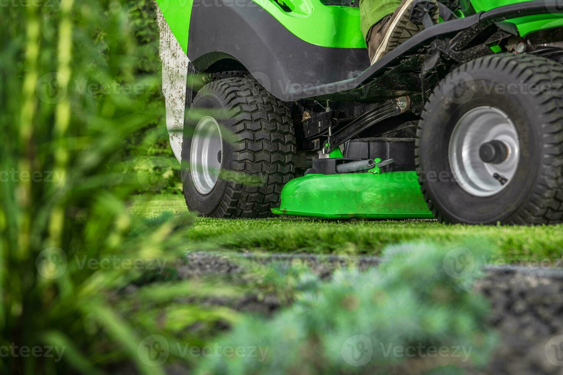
### Not the length, the width: how wide is the silver wheel rim located at (471, 145)?
A. 0.2 m
B. 0.1 m
A

### Depth estimate for the green mower deck located at (355, 196), please.
A. 5.5 m
B. 2.5 m
B

### Nearer to camera: the rear wheel located at (237, 150), or the silver wheel rim located at (471, 145)?
A. the silver wheel rim
B. the rear wheel
A

